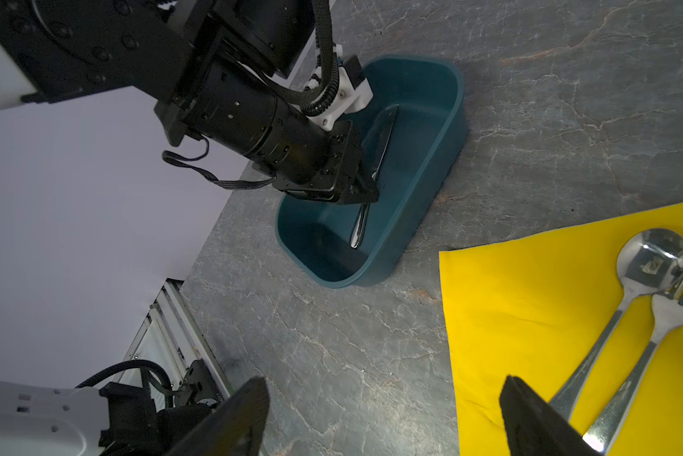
If I tell the robot to shift its gripper rightward in the camera frame, will that help it reach the fork located at column 676, row 309?
Yes.
In a sideways sweep starting at the far left edge of the camera view, does the gripper line up with the spoon located at column 654, row 255 before or after its current spot?
After.
Would a small move of the gripper to the camera's left take it farther from the spoon located at column 654, row 255?
Yes.
